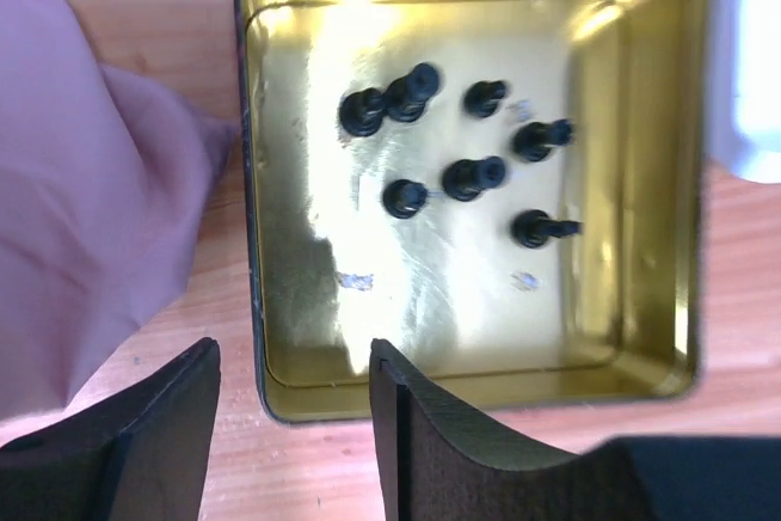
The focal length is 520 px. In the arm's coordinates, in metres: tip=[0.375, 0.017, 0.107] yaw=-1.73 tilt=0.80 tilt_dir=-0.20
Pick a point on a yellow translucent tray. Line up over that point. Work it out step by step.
Yellow translucent tray: pixel (639, 299)
Spot straight below the gripper: (293, 314)
Offset right in the picture ≈ 0.154 m
Offset up in the picture ≈ 0.008 m
Picture right, in the arm's axes = (cos(yaw), sin(yaw)) = (cos(-1.73), sin(-1.73)) = (-0.159, -0.987)
Picture up, in the arm's axes = (-sin(yaw), cos(yaw)) = (0.987, -0.159)
Move = offset right × picture right + offset up × picture up = 0.154 × (-0.159, -0.987) + 0.008 × (0.987, -0.159) = (-0.017, -0.153) m
New position = tip + move = (0.375, 0.017) + (-0.017, -0.153) = (0.358, -0.136) m
Length of the move = √((-0.017)² + (-0.153)²) = 0.154 m
Lined up to begin with (within 0.02 m)? 0.154 ≥ 0.02, so no
